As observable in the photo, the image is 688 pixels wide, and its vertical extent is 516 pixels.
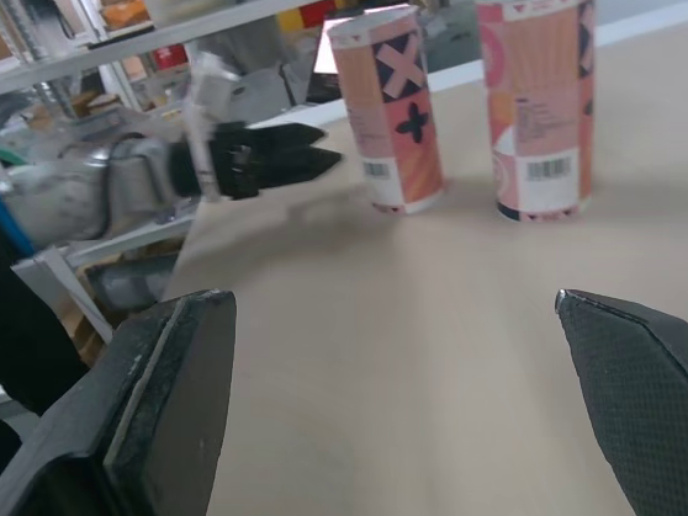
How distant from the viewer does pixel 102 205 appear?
1.324 feet

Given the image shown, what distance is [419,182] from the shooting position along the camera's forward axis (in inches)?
14.98

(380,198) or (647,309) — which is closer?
(647,309)

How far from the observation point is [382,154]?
0.372 metres

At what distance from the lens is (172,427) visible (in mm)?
62

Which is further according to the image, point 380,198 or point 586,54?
point 380,198

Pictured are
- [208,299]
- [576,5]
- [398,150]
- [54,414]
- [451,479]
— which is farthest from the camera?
[398,150]

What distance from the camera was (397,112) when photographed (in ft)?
1.161

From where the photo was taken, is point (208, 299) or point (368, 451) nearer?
point (208, 299)

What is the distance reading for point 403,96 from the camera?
34.9 centimetres

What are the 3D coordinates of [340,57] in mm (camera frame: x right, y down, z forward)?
(-2, -146, 350)

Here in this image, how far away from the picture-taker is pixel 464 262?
31.8cm

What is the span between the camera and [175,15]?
1.075 m

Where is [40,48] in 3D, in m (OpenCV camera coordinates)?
(-0.769, -0.531, 1.221)

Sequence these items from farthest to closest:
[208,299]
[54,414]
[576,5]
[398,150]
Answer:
[398,150] > [576,5] > [208,299] > [54,414]

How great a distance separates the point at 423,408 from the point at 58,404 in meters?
0.191

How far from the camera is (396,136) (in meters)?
0.361

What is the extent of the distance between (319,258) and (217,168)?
11.9 cm

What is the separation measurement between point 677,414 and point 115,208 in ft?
1.397

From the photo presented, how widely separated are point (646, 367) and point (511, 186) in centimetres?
27.5

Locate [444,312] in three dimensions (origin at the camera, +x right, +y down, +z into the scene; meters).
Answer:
(0.060, 0.032, 0.284)

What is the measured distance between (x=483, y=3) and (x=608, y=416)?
277 mm

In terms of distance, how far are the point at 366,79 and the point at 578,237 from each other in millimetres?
182
